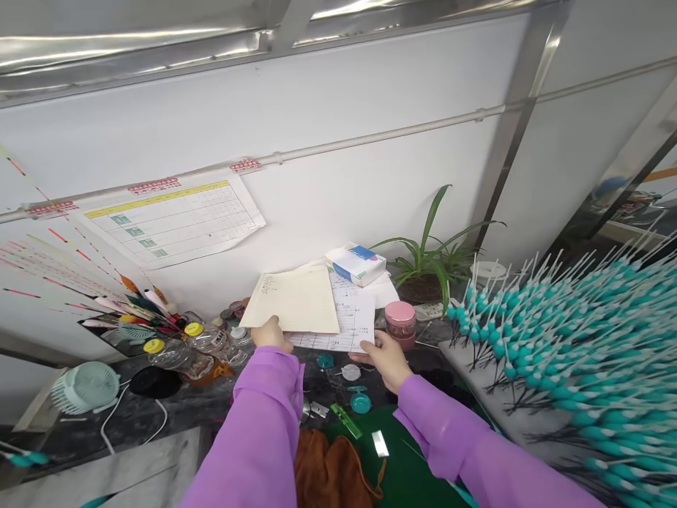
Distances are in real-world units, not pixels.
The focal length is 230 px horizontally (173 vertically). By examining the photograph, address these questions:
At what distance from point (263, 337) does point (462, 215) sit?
0.67m

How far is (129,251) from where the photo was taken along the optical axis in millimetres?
454

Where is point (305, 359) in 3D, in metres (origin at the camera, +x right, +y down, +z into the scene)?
(-0.084, 0.349, 0.593)

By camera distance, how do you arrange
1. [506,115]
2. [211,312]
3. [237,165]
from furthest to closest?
1. [211,312]
2. [506,115]
3. [237,165]

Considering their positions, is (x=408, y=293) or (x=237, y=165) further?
(x=408, y=293)

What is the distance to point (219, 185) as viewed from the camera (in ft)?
1.34

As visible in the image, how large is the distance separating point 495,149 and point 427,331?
1.961 feet

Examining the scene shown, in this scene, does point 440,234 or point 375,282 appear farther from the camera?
point 440,234

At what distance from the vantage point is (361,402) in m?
0.49

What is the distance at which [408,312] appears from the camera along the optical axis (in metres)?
0.47

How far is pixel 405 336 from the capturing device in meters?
0.55

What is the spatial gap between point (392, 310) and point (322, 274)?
21.3 centimetres

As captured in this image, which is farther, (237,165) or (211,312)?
(211,312)

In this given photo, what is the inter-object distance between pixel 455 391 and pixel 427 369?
0.204 feet

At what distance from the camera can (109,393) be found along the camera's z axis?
579mm

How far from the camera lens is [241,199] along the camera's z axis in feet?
1.45

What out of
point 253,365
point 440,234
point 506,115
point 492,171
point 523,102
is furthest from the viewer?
point 440,234

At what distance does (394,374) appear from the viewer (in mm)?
355

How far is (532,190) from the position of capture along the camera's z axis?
696 millimetres

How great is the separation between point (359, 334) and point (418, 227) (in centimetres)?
40.8

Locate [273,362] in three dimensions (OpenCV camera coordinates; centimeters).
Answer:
(-9.0, 19.8, 32.3)

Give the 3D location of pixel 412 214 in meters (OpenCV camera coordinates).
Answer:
(0.194, -0.142, 0.632)

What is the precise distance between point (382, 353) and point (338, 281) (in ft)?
0.81
